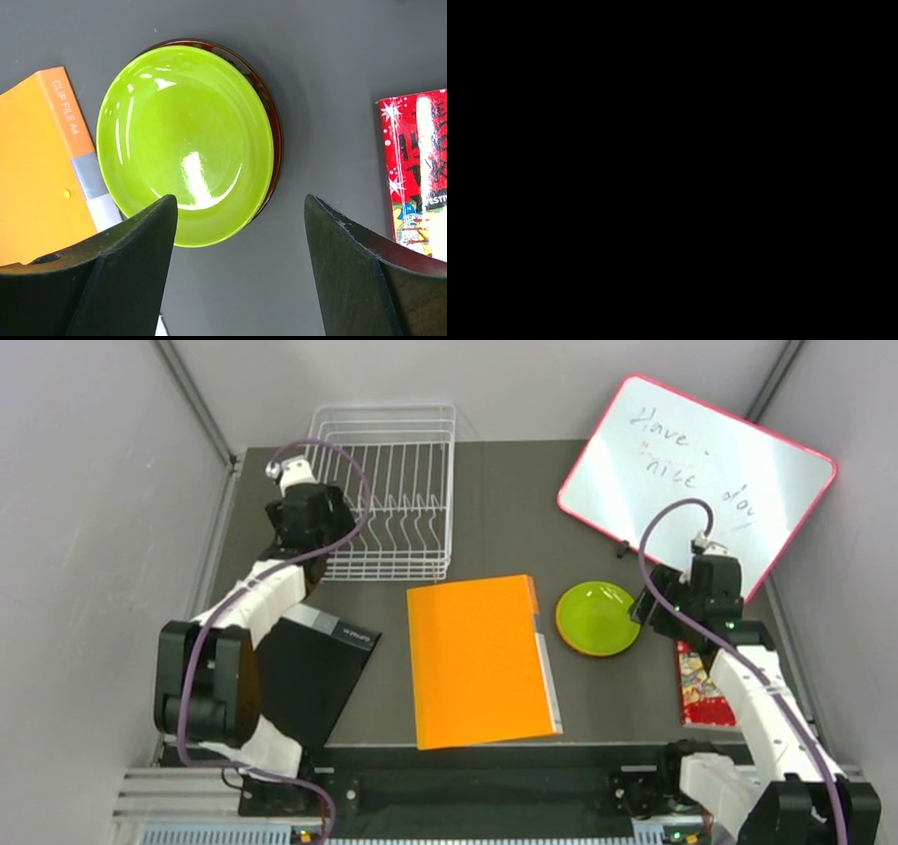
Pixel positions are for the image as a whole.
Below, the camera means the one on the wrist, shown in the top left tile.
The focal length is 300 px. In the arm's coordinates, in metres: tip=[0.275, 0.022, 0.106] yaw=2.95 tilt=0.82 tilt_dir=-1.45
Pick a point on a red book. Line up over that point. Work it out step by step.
Red book: at (446, 172)
Going straight down, the gripper lands at: (270, 179)
Gap right in the image ≈ 0.108 m
Gap up in the image ≈ 0.009 m
Image right, in the arm's axes = (cos(yaw), sin(yaw)) = (cos(2.95), sin(2.95)) = (-0.982, 0.190)
Image up, in the arm's axes = (-sin(yaw), cos(yaw)) = (-0.190, -0.982)
Move = gap right × image right + gap up × image up = 0.108 × (-0.982, 0.190) + 0.009 × (-0.190, -0.982) = (-0.108, 0.012) m
Target = tip + move = (0.275, 0.022) + (-0.108, 0.012) = (0.167, 0.034) m
Length of the move = √((-0.108)² + 0.012²) = 0.109 m
Lined up before the move (within 0.02 m)? 0.109 ≥ 0.02, so no
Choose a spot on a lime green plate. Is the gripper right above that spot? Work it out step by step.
Lime green plate: at (187, 145)
Going straight down, the gripper lands at: (270, 179)
Gap right in the image ≈ -0.071 m
Gap up in the image ≈ 0.021 m
Image right, in the arm's axes = (cos(yaw), sin(yaw)) = (cos(2.95), sin(2.95)) = (-0.982, 0.190)
Image up, in the arm's axes = (-sin(yaw), cos(yaw)) = (-0.190, -0.982)
Move = gap right × image right + gap up × image up = -0.071 × (-0.982, 0.190) + 0.021 × (-0.190, -0.982) = (0.066, -0.034) m
Target = tip + move = (0.275, 0.022) + (0.066, -0.034) = (0.341, -0.012) m
Length of the move = √(0.066² + (-0.034)²) = 0.074 m
Lined up (within 0.02 m)? 0.074 ≥ 0.02, so no
